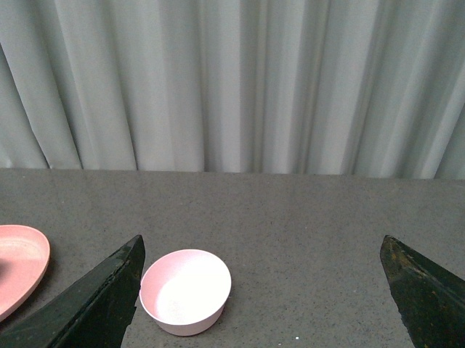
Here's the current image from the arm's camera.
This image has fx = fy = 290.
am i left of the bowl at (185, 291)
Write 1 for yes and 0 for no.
0
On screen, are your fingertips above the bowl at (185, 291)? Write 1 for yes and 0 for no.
1.
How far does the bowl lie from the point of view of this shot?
43.1 cm.
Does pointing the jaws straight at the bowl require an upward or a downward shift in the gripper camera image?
Down.
